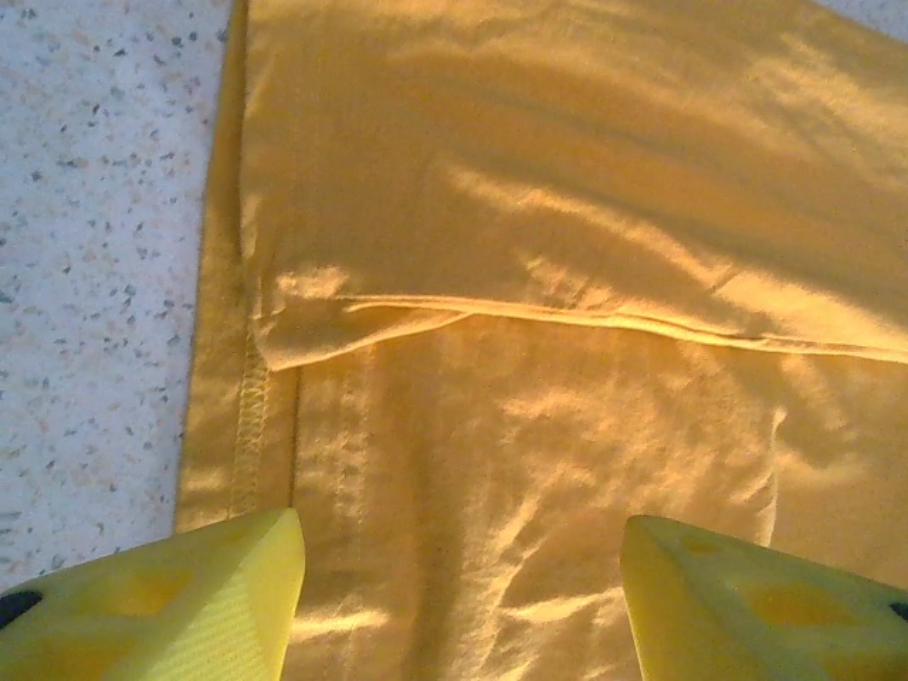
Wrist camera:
**Is the t-shirt @ 568,270 positioned to the left or right of the gripper in this frame?
1. right 2. left**
1

**how far do I still have to push forward to be even with the t-shirt @ 568,270
1. 10.4 cm 2. 6.2 cm**
1

**Give the up/down error between the gripper's forward axis and the t-shirt @ 568,270, measured in the wrist camera view.**
1.1 cm up.

